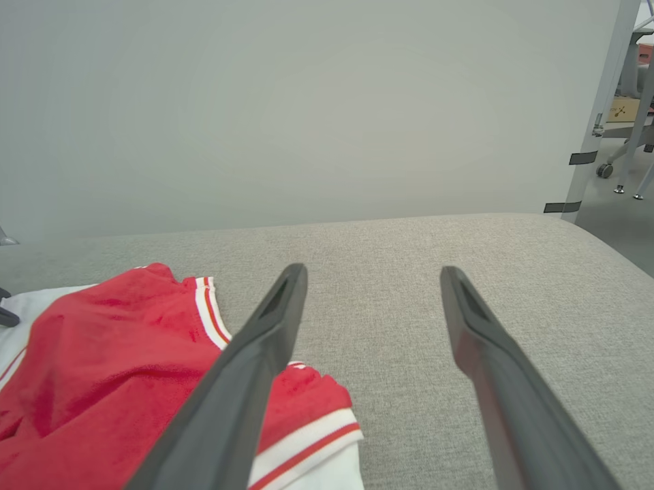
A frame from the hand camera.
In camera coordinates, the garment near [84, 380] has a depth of 16cm.
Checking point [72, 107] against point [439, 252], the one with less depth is point [439, 252].
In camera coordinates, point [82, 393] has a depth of 16cm.
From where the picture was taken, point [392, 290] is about 30cm away.
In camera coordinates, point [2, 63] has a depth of 58cm.
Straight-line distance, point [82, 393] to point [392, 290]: 22cm.
